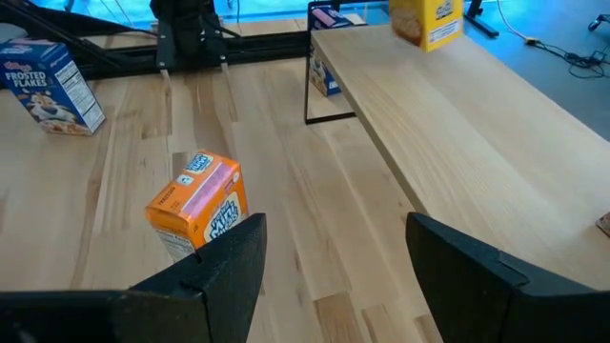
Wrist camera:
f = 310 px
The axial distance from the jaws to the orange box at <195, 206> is 11 cm.
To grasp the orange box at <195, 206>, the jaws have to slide left.
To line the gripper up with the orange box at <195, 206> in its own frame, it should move 10 cm left and 5 cm down.
